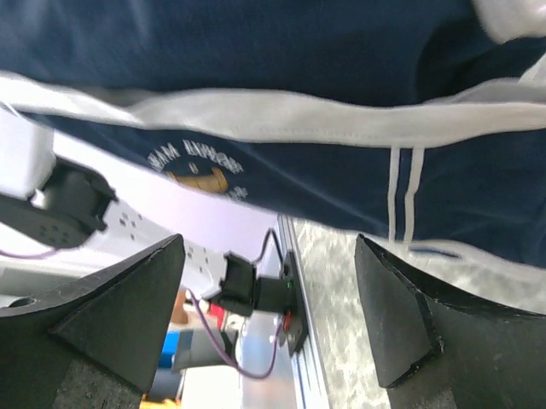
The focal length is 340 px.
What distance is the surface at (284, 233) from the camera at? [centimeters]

It's 72.6 centimeters away.

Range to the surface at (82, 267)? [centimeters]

The depth is 81.6 centimeters.

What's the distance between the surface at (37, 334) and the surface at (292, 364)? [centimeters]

approx 52.9 centimeters

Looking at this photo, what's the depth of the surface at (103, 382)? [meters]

The surface at (103, 382) sits about 0.083 meters away.

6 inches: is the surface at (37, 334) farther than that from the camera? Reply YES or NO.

NO.

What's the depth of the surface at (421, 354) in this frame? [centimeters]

Roughly 7.8 centimeters from the viewpoint.

